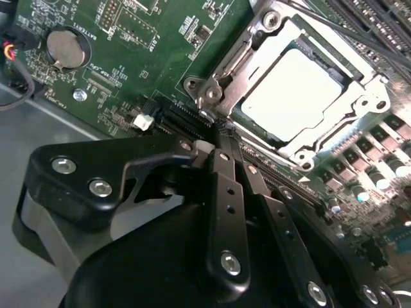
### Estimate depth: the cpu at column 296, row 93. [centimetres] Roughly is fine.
14 centimetres.

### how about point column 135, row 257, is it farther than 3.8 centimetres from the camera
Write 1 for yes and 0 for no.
1

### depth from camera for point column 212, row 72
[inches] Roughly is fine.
6 inches.

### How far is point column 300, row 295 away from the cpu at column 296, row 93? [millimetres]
104 millimetres.

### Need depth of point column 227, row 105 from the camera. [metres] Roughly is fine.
0.14 metres.

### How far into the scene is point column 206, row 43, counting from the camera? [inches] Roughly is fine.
5 inches.

